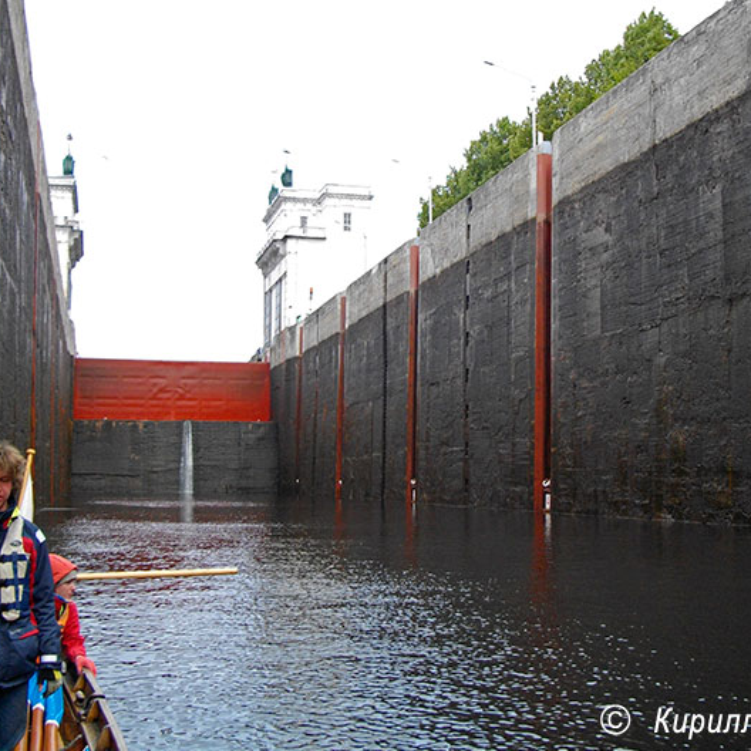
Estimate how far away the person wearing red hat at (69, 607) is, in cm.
337.3
